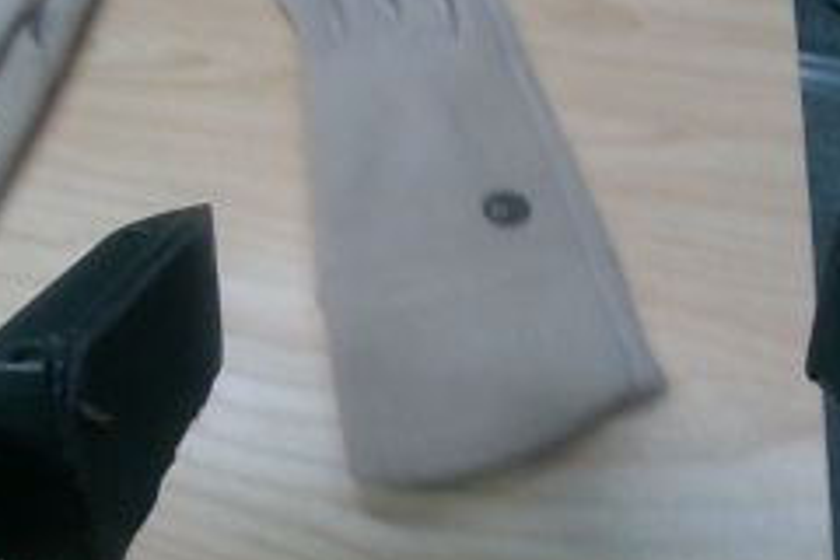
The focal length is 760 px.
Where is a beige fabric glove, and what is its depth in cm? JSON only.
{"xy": [484, 330], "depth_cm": 20.7}
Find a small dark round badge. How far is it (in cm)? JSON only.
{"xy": [505, 208], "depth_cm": 23.3}
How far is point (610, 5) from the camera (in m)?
0.321
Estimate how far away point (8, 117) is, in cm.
26.9
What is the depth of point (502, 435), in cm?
19.4
